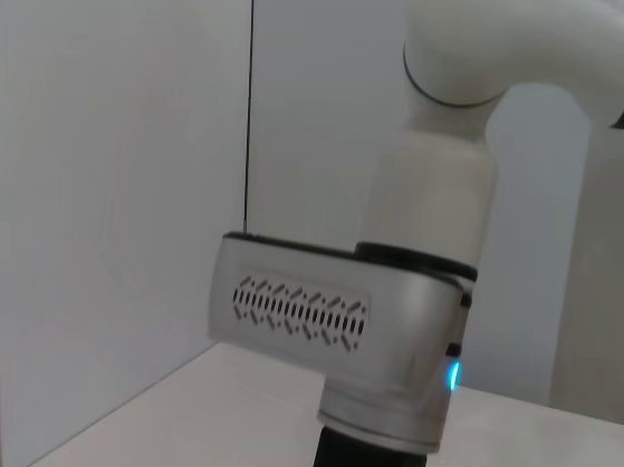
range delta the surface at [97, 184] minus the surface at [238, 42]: -17.9 centimetres
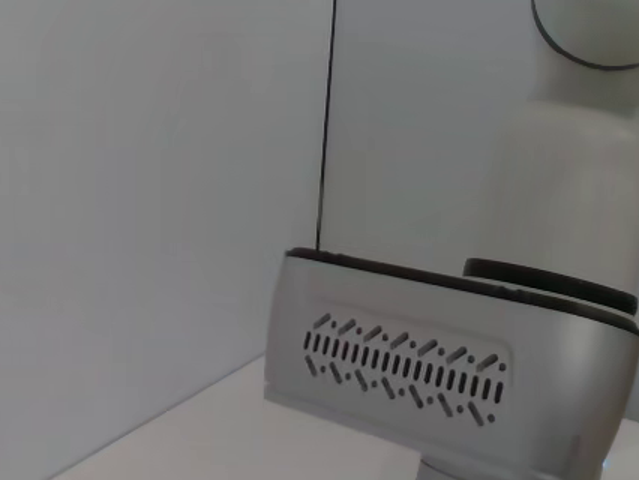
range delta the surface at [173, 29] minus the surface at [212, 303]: -11.2 centimetres
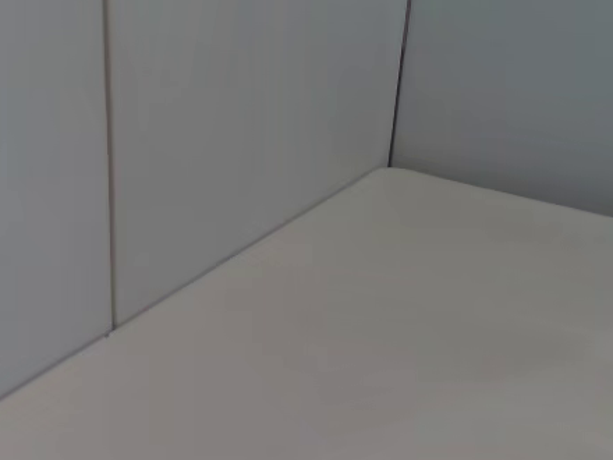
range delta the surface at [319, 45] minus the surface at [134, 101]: 17.0 centimetres
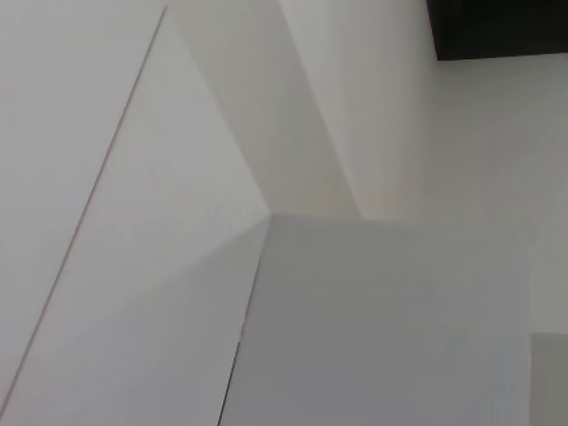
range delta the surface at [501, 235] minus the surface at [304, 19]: -37.0 centimetres
